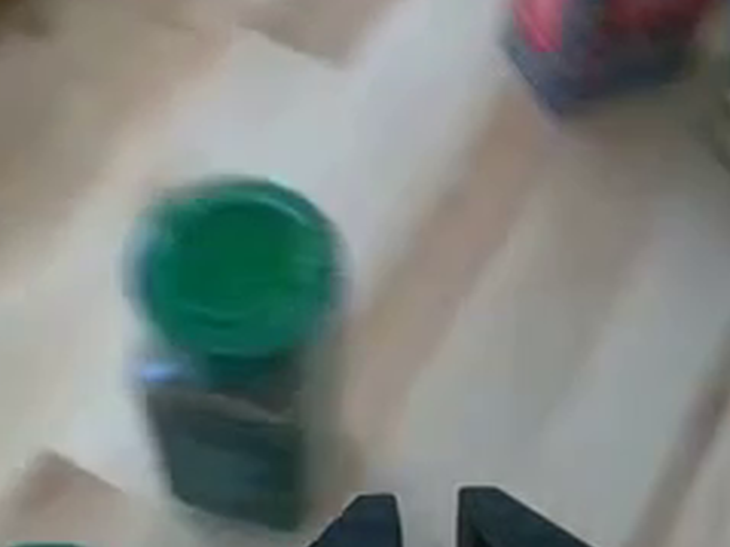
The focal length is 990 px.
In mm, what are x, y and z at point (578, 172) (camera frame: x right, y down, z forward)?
(76, -36, 365)

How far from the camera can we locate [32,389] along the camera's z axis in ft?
1.000

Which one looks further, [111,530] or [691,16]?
[691,16]

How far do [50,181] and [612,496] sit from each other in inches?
8.57

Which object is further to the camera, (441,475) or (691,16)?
(691,16)

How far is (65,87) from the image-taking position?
1.235ft

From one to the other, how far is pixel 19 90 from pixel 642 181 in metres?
0.232

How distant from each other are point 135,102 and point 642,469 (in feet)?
0.731

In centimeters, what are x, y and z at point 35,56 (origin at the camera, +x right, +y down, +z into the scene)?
(-12.8, -8.3, 38.5)

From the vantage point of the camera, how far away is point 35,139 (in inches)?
14.23

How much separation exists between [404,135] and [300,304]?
0.593 feet

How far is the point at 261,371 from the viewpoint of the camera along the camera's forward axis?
0.202 m

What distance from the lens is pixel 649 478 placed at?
299 millimetres

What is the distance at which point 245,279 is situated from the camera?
20.3 centimetres

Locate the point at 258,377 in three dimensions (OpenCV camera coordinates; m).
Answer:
(-0.022, 0.022, 0.204)

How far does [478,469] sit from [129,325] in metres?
0.121

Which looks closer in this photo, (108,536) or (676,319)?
(108,536)

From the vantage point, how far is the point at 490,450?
301mm

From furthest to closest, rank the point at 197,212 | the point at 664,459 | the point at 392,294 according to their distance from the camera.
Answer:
the point at 392,294, the point at 664,459, the point at 197,212

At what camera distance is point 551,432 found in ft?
1.003

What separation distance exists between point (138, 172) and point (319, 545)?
28.4 centimetres

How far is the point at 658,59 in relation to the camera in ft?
1.230

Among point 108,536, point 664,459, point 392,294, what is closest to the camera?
point 108,536
